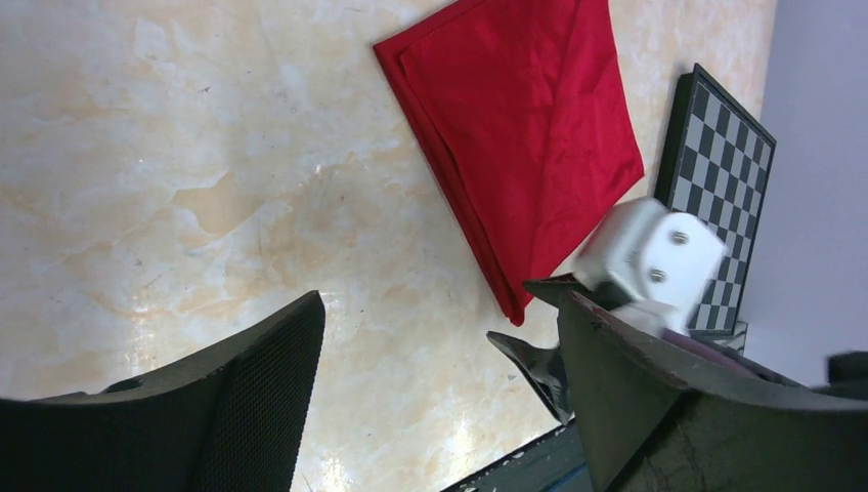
Depth-wise, along the approach, the red cloth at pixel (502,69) lies in front of the fingers by 23.3cm.
In the left-right direction, the red cloth is displaced from the claw by 4.5cm right.
